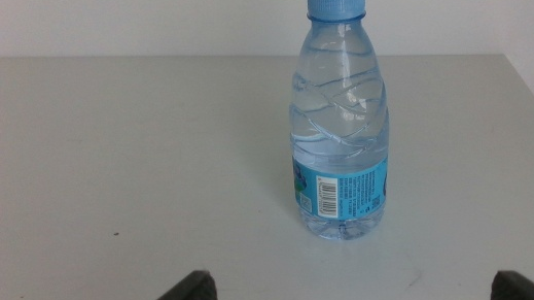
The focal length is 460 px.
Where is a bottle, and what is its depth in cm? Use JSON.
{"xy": [340, 111], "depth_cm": 26.8}
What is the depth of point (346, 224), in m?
0.311
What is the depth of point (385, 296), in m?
0.288
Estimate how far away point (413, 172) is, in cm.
39.8
